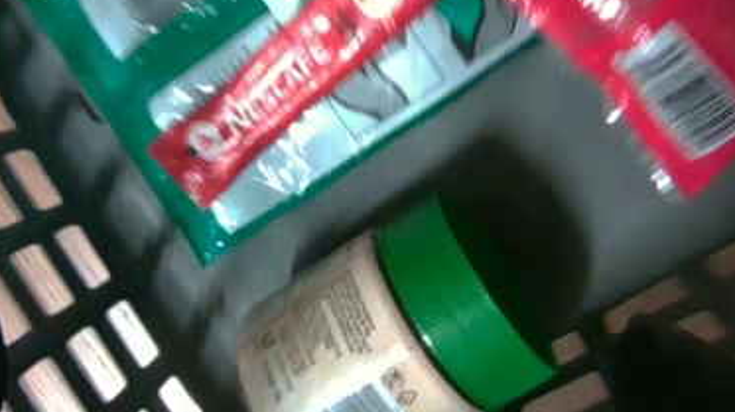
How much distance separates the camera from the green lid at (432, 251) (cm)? 18.4 cm
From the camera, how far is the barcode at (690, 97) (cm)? 19.6 cm
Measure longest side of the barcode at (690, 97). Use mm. 39 mm
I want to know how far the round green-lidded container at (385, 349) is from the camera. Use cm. 18.1 cm
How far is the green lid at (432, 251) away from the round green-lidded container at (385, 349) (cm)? 3.1 cm
